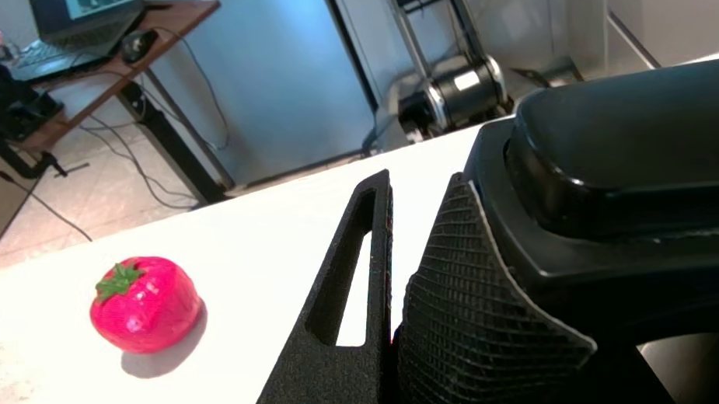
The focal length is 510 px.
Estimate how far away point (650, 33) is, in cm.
105.3
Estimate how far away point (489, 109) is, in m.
1.252
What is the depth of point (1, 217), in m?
2.299
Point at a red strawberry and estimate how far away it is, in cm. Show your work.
Position in the image: (144, 304)
Edges: (105, 273), (186, 336)
Size in pixels = √((186 − 105)² + (336 − 273)²) = 103 px
Physical size ≈ 8.1 cm
Depth = focal length × physical size ÷ size in pixels = 510 × 8.1 ÷ 103 = 40.1 cm
